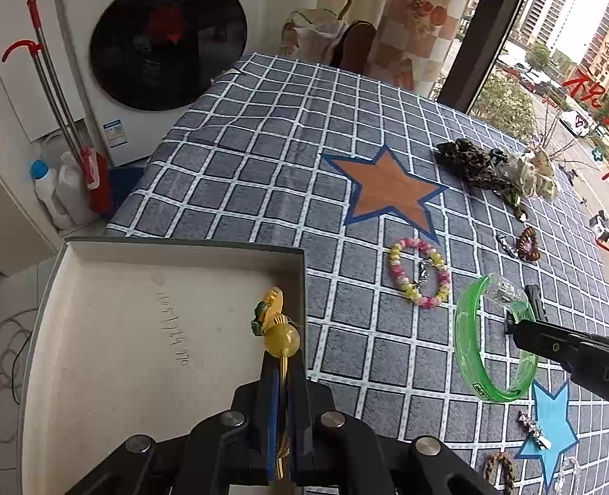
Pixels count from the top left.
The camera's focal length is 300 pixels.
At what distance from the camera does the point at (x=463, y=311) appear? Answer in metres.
That's 0.14 m.
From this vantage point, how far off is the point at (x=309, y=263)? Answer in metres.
0.27 m.
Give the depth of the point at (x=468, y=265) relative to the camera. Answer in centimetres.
About 30 cm from the camera.
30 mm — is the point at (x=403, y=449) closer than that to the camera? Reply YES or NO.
NO.
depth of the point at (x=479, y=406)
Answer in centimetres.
Around 21 cm.
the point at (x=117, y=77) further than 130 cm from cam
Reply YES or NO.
NO.
